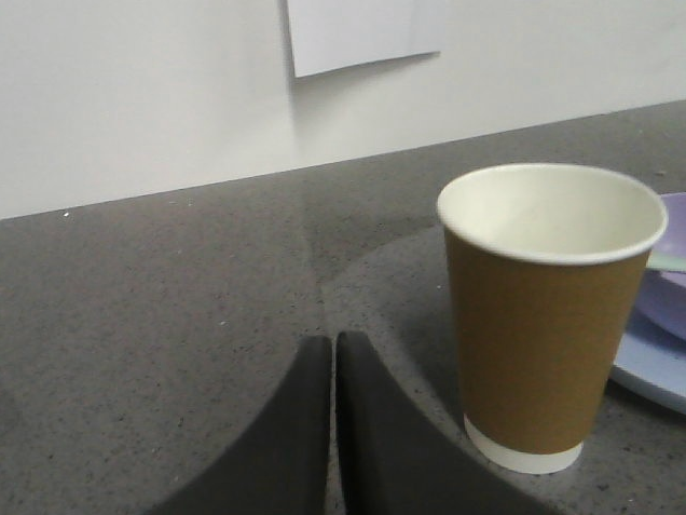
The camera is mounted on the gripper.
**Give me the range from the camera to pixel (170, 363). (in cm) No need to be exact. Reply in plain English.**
Pixel (170, 363) sits about 34 cm away.

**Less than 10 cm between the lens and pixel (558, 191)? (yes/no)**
no

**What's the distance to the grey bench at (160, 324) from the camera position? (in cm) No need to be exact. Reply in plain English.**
Approximately 38 cm.

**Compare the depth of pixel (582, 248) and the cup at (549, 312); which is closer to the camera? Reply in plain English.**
The cup at (549, 312) is the nearer one.

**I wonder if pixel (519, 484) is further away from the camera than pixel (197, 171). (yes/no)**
no

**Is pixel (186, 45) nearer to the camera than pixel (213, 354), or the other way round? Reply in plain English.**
Pixel (213, 354) is the nearer one.

